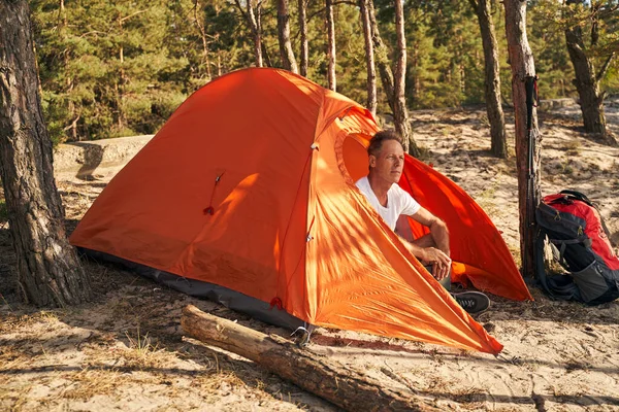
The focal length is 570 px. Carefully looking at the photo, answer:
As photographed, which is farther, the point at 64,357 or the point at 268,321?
the point at 268,321

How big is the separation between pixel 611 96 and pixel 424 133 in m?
7.18

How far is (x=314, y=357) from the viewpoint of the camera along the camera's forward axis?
3.67m

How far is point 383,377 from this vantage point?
388 cm

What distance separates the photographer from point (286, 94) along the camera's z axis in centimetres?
524

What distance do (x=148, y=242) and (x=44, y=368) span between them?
190 centimetres

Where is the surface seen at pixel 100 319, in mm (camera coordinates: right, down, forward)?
(-1645, 898, 4484)

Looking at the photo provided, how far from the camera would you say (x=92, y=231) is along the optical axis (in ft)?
18.8

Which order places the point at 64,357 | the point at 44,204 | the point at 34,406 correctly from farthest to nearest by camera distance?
1. the point at 44,204
2. the point at 64,357
3. the point at 34,406

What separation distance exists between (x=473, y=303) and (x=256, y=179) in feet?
7.09

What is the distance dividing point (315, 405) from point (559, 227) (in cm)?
319

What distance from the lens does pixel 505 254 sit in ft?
18.0

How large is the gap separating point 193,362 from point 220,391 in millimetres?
445

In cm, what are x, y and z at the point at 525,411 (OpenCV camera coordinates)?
(136, 129, 358)

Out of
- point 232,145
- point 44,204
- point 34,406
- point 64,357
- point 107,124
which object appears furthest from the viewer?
point 107,124

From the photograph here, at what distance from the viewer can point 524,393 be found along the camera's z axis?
12.4 feet

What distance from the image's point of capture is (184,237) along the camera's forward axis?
5250mm

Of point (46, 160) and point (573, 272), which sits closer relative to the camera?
point (46, 160)

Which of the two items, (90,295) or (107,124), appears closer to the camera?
(90,295)

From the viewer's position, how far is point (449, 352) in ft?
14.2

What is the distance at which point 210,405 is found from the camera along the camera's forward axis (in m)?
3.35

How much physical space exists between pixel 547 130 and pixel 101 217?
10.1 meters

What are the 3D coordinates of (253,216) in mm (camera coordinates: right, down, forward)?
(-484, 93, 4898)
